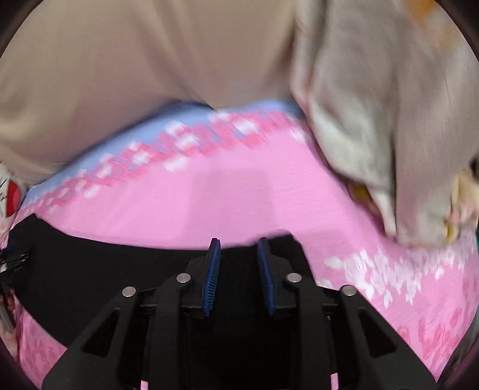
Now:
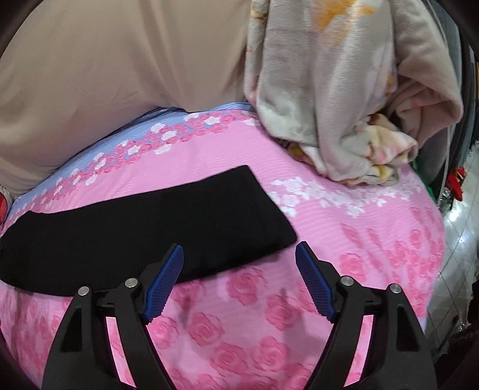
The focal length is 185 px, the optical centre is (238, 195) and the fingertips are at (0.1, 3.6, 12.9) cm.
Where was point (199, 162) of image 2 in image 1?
[223, 198]
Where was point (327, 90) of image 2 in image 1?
[426, 115]
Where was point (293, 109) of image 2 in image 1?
[366, 130]
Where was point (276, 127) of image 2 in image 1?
[339, 154]
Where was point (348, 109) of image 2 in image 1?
[455, 156]
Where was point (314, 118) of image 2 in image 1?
[392, 149]
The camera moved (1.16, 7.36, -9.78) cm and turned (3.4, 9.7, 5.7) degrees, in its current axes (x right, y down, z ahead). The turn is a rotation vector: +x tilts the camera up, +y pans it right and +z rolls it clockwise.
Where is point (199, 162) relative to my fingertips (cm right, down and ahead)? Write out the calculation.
Same point in image 1: (223, 198)
Lens distortion: small
Corrected for the turn = (223, 198) rotated by (-3.4, -9.7, -5.7) degrees = (192, 212)
Disparity in y = 212 - 162 = 50 px
Pixels from centre = 212 - 195 = 17 px
Depth = (focal length * move down - pixels from centre * move ahead) / disparity = (185 * 7.36 - 17 * (-9.78)) / 50 = (1361.6 - (-166.26)) / 50 = 1527.86 / 50 = 30.6 cm
Right of the camera ≈ -6.6 cm
Down from the camera ≈ -5.7 cm
Offset = (right, down, depth) - fingertips = (-6.6, -5.7, 30.6) - (0.1, 3.6, 12.9) = (-6.7, -9.3, 17.7) cm
Is that point where the fingertips would close? no
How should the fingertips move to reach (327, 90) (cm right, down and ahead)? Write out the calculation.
Same point in image 1: (426, 115)
Lens distortion: too large to triangulate
Estimated depth ≈ 20.4 cm
Right of the camera ≈ 12.4 cm
Down from the camera ≈ -14.6 cm
Offset = (right, down, depth) - fingertips = (12.4, -14.6, 20.4) - (0.1, 3.6, 12.9) = (12.3, -18.2, 7.5) cm
Is that point where the fingertips would close? no
